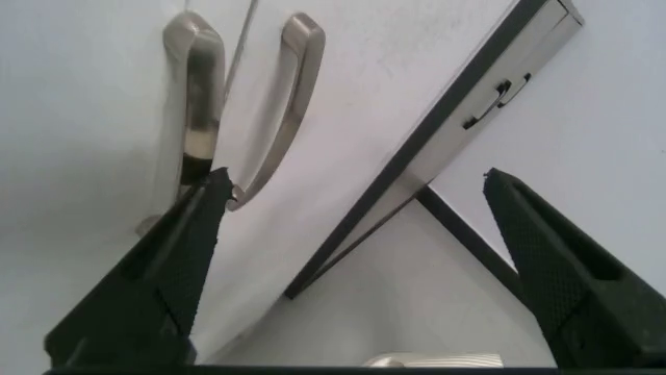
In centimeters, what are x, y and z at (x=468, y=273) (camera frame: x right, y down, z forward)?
(46.0, 27.4, 112.3)

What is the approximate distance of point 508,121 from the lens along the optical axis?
1.001 m

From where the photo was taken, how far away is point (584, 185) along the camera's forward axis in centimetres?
94.7

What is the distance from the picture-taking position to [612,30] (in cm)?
80.7

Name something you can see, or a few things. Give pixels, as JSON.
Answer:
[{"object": "small dark handle", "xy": [502, 92]}]

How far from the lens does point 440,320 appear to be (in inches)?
37.06

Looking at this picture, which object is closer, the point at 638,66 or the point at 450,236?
the point at 638,66

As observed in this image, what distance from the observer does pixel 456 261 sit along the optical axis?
1.130 m

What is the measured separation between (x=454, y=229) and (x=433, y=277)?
24.5cm

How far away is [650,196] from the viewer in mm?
876

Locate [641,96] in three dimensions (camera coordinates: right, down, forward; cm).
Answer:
(76.7, -23.4, 82.2)

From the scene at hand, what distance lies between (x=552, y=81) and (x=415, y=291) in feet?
2.253

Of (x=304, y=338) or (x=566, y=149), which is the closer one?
(x=304, y=338)

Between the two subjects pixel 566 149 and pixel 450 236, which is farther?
pixel 450 236

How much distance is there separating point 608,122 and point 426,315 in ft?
2.298

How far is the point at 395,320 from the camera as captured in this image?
86.6 centimetres

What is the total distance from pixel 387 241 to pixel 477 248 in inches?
14.74

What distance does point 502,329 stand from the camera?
103.3 centimetres
